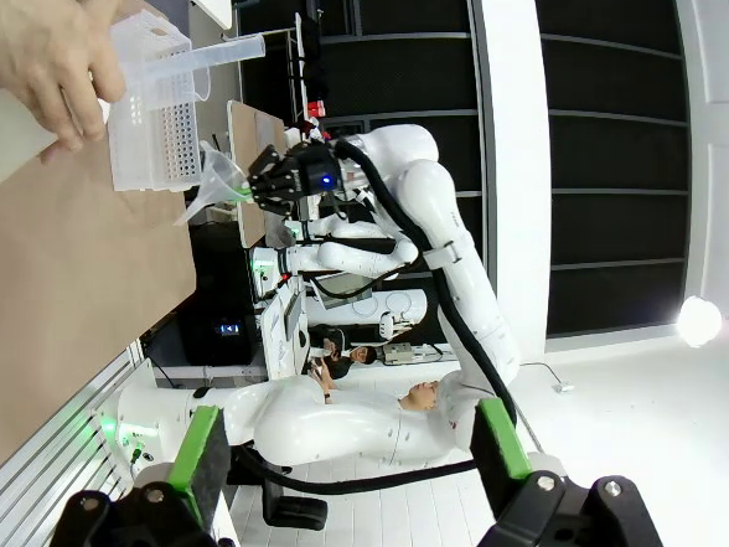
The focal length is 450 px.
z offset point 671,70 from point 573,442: 85 cm
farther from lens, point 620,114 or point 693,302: Point 620,114
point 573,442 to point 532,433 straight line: 37 cm
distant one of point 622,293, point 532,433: Point 622,293
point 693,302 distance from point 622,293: 214 cm
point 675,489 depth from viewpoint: 230 cm
